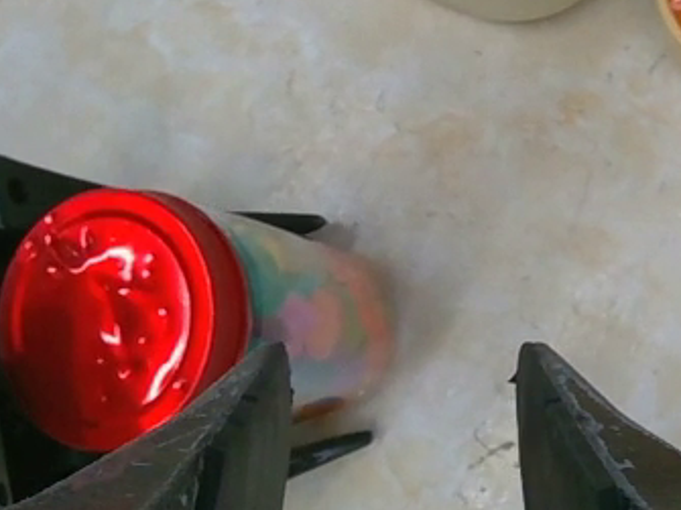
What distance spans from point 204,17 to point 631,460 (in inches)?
12.05

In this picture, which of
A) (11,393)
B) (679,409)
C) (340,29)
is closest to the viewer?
(11,393)

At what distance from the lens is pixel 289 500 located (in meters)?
0.32

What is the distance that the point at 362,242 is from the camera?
0.32 m

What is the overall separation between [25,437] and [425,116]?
0.562 ft

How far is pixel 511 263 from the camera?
301 mm

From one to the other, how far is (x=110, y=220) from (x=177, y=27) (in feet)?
0.57

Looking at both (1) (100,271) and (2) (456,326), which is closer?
(1) (100,271)

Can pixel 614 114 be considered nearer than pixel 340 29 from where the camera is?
Yes

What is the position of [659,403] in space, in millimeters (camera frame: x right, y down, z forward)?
(104, 48, 277)

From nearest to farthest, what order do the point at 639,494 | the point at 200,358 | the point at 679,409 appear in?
the point at 639,494 → the point at 200,358 → the point at 679,409

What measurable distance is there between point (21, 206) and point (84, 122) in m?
0.14

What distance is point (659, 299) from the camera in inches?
11.04

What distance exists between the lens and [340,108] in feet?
1.09

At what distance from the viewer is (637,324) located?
11.12 inches

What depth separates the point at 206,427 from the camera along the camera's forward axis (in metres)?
0.10

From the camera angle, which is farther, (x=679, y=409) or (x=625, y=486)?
(x=679, y=409)

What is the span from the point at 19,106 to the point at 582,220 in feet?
0.81

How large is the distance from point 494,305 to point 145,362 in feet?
0.45

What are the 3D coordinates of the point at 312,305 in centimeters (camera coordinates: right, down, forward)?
(-0.7, 1.4, 24.7)

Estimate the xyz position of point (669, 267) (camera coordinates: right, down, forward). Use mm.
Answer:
(108, 4, 280)

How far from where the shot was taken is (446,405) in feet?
1.00

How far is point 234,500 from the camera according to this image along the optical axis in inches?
3.97
